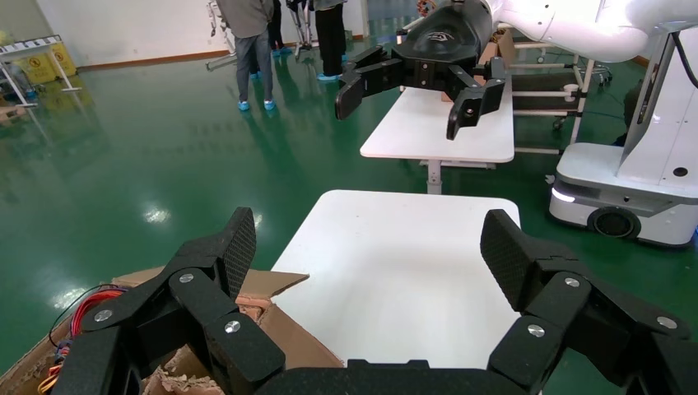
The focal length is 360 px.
Depth-wise, the surface at column 626, row 186 exceeds the surface at column 445, row 20 by 51.9 in.
